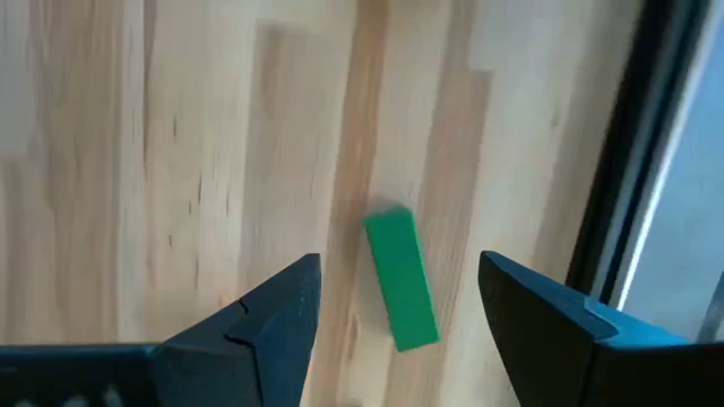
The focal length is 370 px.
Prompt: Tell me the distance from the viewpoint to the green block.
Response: 19.0 centimeters

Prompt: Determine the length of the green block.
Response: 7.7 centimeters

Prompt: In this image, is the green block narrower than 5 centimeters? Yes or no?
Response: yes

